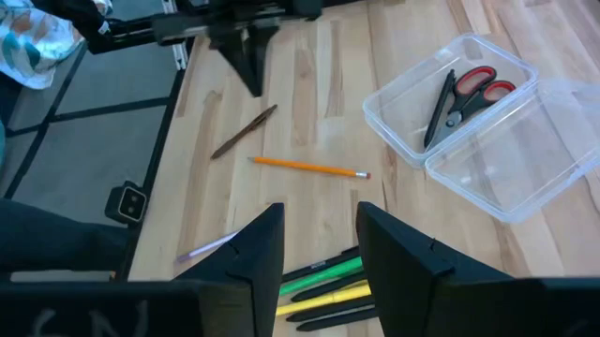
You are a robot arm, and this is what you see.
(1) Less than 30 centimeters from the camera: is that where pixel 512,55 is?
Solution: no
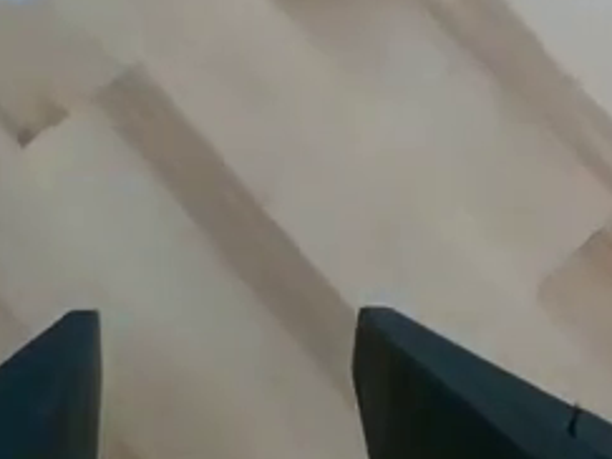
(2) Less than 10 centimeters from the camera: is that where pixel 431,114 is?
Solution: no
